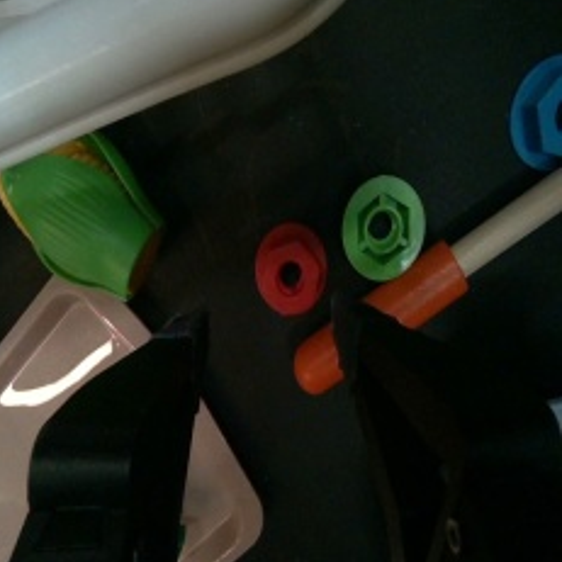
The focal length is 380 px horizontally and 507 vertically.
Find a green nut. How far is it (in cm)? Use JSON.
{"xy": [385, 217], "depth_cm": 17.0}
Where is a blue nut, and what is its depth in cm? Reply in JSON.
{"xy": [541, 115], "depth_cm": 15.2}
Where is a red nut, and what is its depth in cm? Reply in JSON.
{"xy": [290, 271], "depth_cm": 18.4}
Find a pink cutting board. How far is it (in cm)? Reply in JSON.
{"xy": [1, 468], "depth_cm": 23.1}
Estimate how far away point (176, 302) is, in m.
0.20
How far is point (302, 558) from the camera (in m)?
0.22
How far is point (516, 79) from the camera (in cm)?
16.1
